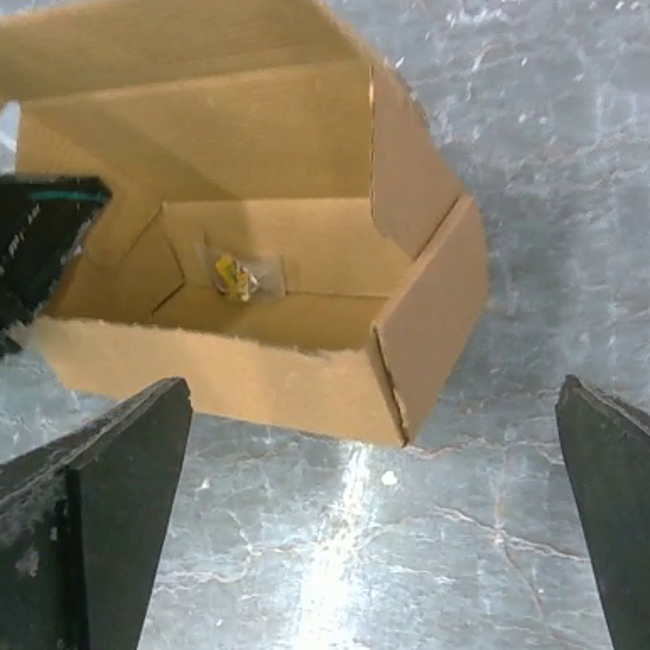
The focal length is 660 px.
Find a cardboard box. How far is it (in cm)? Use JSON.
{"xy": [245, 130], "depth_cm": 25.8}
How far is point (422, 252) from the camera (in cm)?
23.3
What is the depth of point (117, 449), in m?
0.11
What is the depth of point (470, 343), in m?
0.32
